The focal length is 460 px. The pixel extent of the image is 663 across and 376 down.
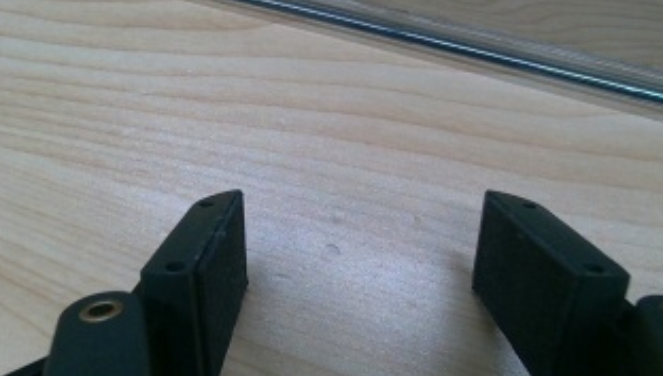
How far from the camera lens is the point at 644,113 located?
0.439 feet

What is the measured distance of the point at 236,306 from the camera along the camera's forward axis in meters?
0.09

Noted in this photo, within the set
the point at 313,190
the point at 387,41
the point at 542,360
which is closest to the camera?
the point at 542,360

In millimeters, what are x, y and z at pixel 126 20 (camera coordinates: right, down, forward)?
(-68, -56, 155)

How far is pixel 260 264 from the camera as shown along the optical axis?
108 mm

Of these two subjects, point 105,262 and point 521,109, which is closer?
point 105,262

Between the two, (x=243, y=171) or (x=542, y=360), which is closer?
(x=542, y=360)

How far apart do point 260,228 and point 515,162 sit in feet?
0.23

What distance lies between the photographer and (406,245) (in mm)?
111

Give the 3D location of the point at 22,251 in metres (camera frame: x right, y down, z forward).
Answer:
(-0.075, 0.015, 0.109)

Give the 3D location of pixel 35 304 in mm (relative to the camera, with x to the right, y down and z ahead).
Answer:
(-68, 27, 102)

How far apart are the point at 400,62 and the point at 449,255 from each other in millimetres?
65

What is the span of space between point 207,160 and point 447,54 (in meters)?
0.08

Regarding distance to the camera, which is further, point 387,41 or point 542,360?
point 387,41

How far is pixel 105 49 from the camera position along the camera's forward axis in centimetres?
14.7

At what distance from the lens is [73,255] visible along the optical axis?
0.11m

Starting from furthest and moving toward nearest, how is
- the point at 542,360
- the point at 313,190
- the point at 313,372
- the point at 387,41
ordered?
the point at 387,41, the point at 313,190, the point at 313,372, the point at 542,360

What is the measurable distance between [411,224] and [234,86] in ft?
0.22

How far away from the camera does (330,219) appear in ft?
0.38

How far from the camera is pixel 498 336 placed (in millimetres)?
100

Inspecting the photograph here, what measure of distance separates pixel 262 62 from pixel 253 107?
0.060ft

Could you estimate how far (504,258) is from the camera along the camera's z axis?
8.3cm

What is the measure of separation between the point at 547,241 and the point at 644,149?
0.08m
